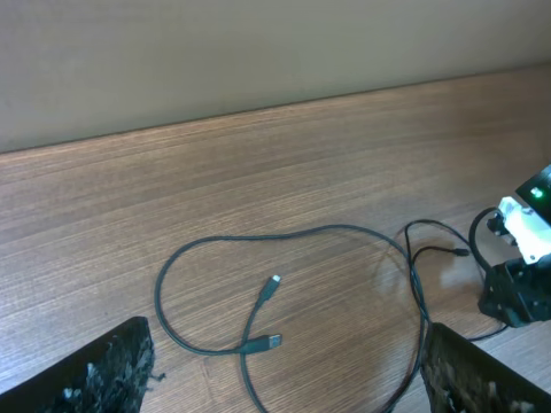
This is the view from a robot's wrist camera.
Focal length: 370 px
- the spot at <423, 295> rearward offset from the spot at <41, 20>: 5.1 inches
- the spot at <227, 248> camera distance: 16.8 inches
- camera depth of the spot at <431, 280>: 18.3 inches
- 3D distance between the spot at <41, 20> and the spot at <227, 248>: 10.7 inches
